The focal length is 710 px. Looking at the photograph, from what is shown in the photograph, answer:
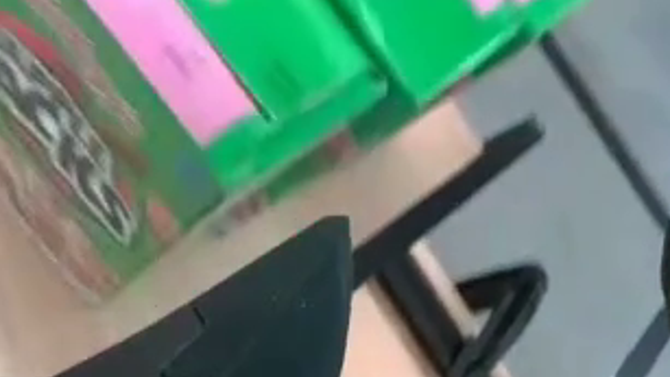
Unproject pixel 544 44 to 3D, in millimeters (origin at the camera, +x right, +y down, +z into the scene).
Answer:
(581, -398, 1887)

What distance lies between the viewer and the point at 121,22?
0.377 feet

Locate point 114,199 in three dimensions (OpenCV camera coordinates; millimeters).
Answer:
(-44, 2, 153)

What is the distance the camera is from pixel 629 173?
1.888 metres

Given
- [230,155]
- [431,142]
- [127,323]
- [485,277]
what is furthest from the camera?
[485,277]

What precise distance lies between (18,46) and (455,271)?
1.445 m

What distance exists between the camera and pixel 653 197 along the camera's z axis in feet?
6.264

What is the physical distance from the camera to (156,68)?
0.116 meters

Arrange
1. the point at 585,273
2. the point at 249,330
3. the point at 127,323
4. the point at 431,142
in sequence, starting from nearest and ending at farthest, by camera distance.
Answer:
the point at 249,330 → the point at 127,323 → the point at 431,142 → the point at 585,273

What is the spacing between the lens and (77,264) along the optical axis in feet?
0.654

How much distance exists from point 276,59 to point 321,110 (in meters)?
0.012

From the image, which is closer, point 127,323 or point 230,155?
point 230,155

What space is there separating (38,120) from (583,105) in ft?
6.213

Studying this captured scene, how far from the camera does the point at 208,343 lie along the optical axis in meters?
0.070

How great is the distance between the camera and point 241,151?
0.118 m

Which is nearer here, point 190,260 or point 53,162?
point 53,162

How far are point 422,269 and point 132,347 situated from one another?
0.374 m

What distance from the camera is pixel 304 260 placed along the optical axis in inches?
3.57

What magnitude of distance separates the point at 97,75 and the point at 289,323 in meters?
0.069

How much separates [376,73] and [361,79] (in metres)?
0.014

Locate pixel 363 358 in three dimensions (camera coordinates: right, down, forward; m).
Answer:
(0.018, 0.098, 0.421)

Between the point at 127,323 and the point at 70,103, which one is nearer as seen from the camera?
the point at 70,103

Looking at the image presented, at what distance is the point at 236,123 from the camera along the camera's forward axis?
118 millimetres
